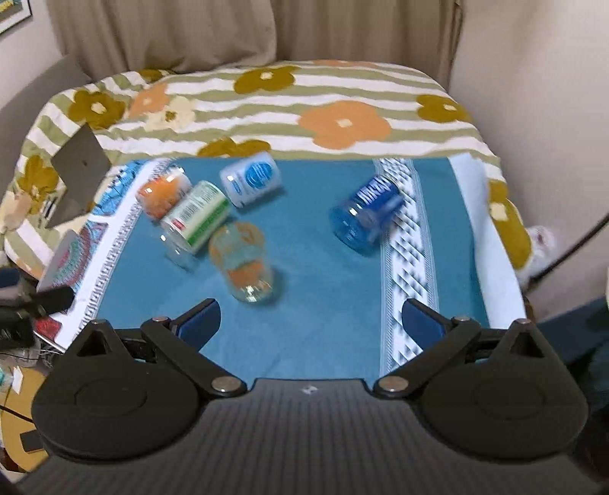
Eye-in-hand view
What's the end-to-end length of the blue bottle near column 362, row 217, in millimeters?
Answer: Looks like 98 millimeters.
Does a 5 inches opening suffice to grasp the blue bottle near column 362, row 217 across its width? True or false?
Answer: True
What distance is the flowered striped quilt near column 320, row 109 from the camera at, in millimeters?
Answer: It's 891 millimeters away.
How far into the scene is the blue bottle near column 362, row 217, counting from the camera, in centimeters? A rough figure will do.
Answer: The camera is 32 centimeters from the blue bottle near column 362, row 217.
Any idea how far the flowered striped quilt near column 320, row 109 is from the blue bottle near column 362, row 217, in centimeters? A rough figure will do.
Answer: Somewhere around 70 centimeters.
